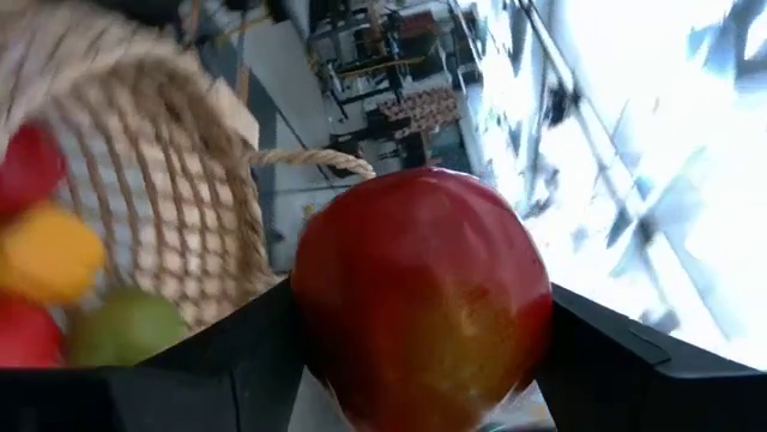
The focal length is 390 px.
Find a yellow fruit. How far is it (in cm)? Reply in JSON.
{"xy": [52, 250], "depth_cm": 28.4}
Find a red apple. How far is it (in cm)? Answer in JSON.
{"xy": [422, 288], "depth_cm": 7.4}
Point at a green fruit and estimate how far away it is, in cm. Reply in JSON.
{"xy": [124, 331], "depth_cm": 28.5}
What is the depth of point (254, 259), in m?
0.332
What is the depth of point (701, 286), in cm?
274.9
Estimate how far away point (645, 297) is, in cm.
316.9
